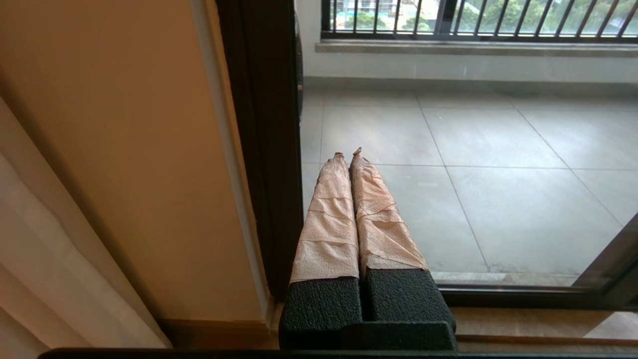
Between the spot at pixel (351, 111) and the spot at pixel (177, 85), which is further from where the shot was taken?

the spot at pixel (351, 111)

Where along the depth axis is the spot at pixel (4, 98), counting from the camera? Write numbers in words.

forty-six centimetres

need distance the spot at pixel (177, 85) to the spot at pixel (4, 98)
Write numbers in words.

twenty-seven centimetres

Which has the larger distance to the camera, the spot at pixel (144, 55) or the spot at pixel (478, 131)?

the spot at pixel (478, 131)

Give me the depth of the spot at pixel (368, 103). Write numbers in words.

two hundred ten centimetres

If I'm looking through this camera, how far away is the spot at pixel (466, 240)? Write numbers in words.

one hundred twenty-five centimetres

